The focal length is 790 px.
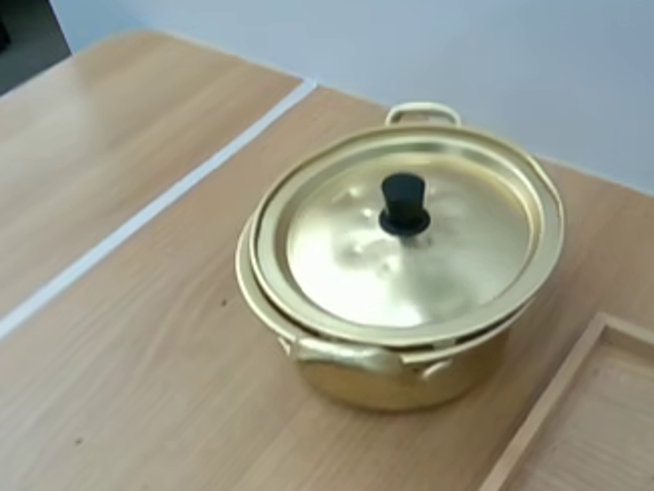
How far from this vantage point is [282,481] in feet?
1.311

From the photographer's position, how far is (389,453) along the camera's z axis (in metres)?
0.404

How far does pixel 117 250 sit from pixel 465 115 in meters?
0.272

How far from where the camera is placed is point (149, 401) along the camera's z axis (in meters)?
0.451

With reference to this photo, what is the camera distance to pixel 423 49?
1.958 ft

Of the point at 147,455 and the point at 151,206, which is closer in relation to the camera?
the point at 147,455

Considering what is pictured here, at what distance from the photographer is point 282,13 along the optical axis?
2.192 feet

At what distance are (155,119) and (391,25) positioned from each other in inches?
8.11

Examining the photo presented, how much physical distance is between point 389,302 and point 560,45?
24.4 cm

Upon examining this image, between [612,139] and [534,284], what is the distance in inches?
8.07

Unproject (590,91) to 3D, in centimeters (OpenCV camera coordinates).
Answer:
(17.8, -10.5, 52.6)

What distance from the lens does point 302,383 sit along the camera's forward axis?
44.7 cm

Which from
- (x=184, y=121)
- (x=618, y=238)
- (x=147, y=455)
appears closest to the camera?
(x=147, y=455)

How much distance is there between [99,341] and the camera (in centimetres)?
49.0

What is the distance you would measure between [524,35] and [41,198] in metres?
0.362

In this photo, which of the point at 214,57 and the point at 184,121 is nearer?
the point at 184,121

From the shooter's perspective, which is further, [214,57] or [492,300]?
[214,57]

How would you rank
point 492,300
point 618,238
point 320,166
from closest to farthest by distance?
point 492,300, point 320,166, point 618,238

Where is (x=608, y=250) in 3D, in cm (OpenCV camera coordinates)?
(18.5, 0.2, 50.0)

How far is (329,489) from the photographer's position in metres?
0.393

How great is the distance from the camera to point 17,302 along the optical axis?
1.722ft

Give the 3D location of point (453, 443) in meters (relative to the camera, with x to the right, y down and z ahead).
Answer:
(0.067, 0.105, 0.404)

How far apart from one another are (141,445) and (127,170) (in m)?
0.258
